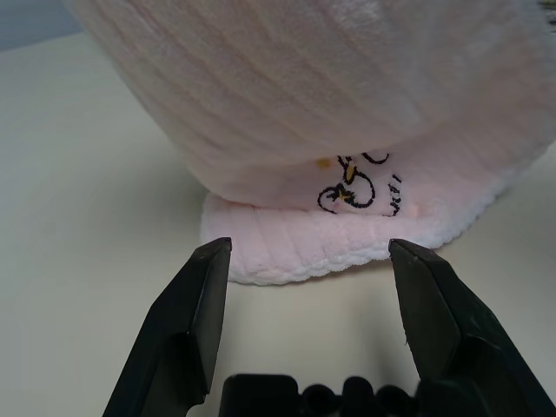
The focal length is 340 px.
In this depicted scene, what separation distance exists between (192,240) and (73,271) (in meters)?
0.069

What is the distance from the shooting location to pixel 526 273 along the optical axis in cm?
16.4

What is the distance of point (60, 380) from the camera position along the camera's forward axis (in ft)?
0.465

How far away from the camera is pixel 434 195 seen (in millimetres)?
180

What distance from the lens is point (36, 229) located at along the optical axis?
228 mm

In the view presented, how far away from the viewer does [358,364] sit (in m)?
0.135

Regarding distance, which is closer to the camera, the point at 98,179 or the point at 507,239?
the point at 507,239

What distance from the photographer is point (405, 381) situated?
0.130 metres

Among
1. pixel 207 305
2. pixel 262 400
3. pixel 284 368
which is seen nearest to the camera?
pixel 262 400

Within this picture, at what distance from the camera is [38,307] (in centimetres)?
17.7

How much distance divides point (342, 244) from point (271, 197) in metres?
0.046

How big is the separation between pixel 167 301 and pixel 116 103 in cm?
38.1

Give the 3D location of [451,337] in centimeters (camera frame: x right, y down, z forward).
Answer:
(4.1, 3.0, 8.0)

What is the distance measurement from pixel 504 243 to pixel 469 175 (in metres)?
0.041

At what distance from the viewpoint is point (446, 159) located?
177 millimetres

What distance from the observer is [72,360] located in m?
0.149

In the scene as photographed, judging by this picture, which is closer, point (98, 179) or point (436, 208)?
point (436, 208)

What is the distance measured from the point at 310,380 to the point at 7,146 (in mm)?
368

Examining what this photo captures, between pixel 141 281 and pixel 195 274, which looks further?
pixel 141 281

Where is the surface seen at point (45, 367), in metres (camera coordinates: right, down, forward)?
(-0.101, 0.068, 0.147)

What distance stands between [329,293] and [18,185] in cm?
26.7

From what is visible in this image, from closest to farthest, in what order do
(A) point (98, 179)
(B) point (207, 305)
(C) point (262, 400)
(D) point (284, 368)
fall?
(C) point (262, 400)
(B) point (207, 305)
(D) point (284, 368)
(A) point (98, 179)

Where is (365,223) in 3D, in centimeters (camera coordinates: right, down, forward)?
(4.3, 0.7, 17.0)
